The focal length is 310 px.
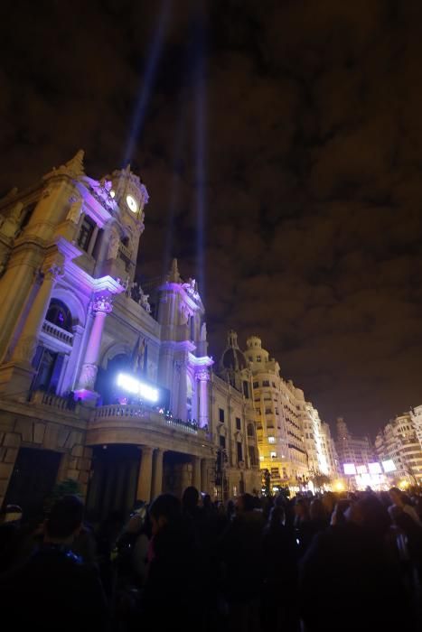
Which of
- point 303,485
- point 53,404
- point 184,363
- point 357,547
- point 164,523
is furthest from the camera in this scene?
point 303,485

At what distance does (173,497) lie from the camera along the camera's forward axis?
3869mm

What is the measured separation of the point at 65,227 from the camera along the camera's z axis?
21547mm

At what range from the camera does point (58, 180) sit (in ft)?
78.2

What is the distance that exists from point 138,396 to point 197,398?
38.6 feet

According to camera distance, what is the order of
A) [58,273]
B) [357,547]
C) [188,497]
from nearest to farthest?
[357,547]
[188,497]
[58,273]

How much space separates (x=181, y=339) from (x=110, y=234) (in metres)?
12.2

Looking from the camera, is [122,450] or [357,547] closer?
[357,547]

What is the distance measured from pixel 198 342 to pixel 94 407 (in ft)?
63.9

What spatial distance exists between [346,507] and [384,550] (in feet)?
15.5

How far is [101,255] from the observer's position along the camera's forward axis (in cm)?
2502

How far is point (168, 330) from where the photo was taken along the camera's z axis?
104ft

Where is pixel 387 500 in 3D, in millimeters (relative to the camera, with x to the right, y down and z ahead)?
(5679, 5956, 9945)

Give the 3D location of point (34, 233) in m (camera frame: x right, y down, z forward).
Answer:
(-12.05, -5.65, 21.09)

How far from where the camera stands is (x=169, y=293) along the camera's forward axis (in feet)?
115

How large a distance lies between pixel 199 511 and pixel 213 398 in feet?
108

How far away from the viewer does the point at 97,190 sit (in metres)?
26.4

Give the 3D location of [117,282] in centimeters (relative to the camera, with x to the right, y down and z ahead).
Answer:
(-689, -251, 2284)

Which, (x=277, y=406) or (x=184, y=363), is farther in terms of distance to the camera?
(x=277, y=406)

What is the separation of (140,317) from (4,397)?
48.7 feet

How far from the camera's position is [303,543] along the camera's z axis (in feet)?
22.7

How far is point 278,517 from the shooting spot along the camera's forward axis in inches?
227

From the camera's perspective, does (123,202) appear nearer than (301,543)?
No
